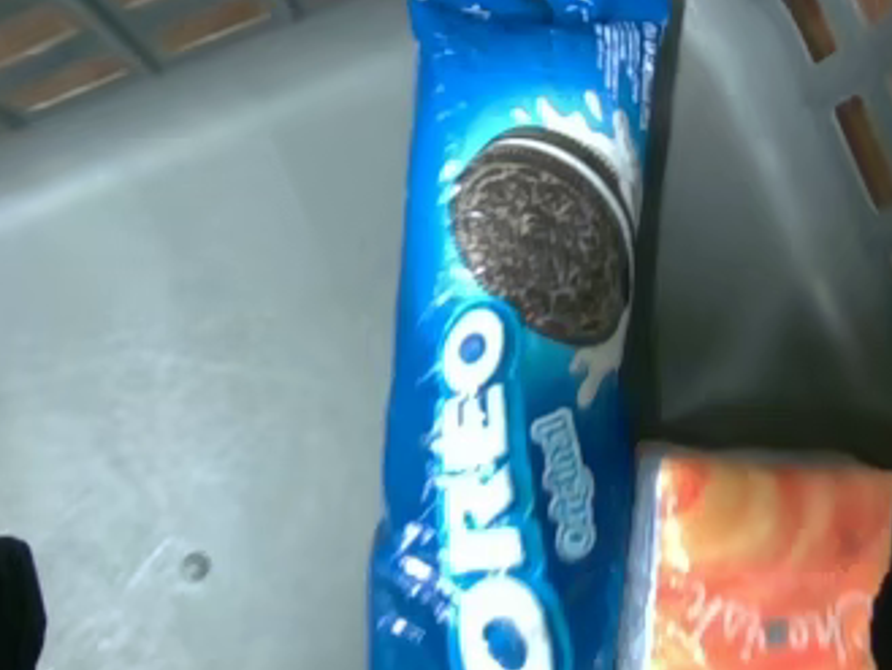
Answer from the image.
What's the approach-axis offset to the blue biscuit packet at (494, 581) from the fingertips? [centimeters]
6.9 cm
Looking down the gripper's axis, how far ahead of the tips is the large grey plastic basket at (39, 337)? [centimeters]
12.1 cm
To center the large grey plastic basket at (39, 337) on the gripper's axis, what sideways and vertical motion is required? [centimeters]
Left: 10.3 cm and down: 3.8 cm
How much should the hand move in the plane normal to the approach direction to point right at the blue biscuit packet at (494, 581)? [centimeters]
Right: 1.0 cm and down: 6.8 cm
